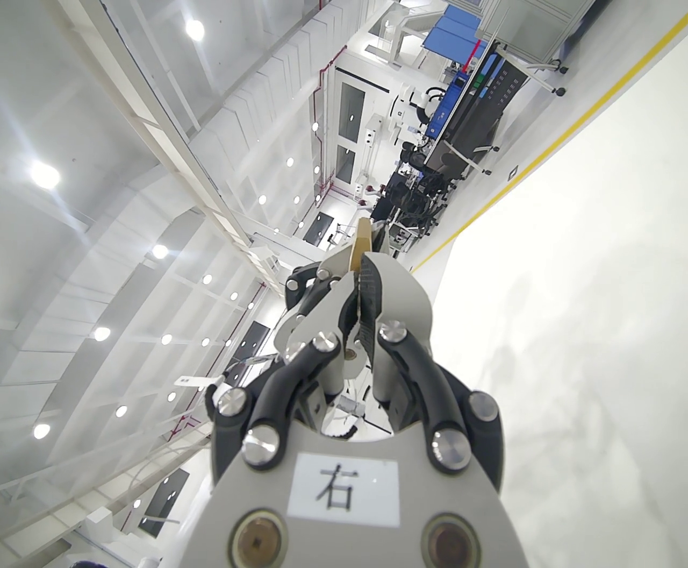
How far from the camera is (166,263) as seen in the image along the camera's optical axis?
3928 mm

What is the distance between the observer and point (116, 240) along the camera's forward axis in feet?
9.797

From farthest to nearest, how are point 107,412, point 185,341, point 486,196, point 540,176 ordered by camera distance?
point 185,341 → point 107,412 → point 486,196 → point 540,176

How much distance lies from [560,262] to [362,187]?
7188 millimetres

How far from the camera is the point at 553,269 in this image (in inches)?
10.22

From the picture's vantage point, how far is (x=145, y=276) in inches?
146.45

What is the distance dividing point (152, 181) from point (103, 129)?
0.722 meters

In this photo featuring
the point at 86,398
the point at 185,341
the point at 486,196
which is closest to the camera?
the point at 486,196

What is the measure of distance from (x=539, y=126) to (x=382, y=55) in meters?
5.248

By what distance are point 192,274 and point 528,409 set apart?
5.188m

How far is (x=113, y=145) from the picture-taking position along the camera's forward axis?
107.29 inches

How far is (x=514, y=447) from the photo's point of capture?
20.9cm

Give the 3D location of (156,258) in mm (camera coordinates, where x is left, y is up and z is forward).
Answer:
(2836, 91, 3866)

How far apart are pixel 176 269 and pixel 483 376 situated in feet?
15.857

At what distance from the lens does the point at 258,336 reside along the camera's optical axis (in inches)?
263.24

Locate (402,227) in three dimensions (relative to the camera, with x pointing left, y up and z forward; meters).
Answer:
(-1.175, 0.730, 4.900)

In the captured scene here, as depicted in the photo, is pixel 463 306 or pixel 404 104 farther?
pixel 404 104

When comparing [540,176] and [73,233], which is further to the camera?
[73,233]

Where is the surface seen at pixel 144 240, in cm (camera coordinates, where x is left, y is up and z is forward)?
(263.3, 32.3, 334.8)

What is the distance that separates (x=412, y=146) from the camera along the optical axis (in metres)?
4.093

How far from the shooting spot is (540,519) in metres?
0.154

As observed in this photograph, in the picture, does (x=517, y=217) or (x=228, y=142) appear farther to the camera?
(x=228, y=142)

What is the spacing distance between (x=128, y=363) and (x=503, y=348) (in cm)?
524.0
